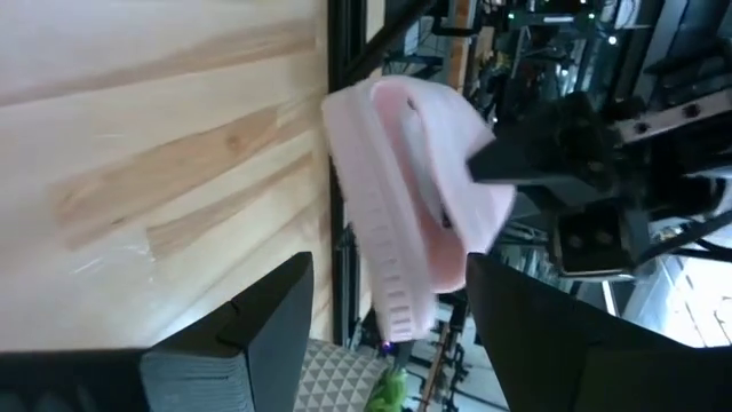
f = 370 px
The shelved pink slide — how far ahead of the fingertips along the approach axis?
A) 0.03 metres
B) 0.01 metres

A)

